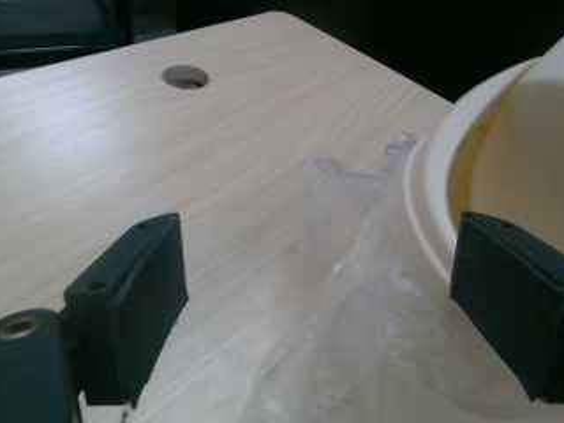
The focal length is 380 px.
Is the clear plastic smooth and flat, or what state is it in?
Crumpled and wrinkled
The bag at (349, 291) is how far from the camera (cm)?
17.2 centimeters
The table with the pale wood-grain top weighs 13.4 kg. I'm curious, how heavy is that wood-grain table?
The table weighs 13.4 kg.
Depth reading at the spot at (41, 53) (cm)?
83.0 centimeters
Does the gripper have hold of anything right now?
It doesn't appear to be gripping anything, though its right jaw is very close to the pale, curved object.
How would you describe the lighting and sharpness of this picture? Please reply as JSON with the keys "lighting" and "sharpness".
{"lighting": "dim indoor light with a soft glare on the tabletop", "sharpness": "slightly soft and grainy"}
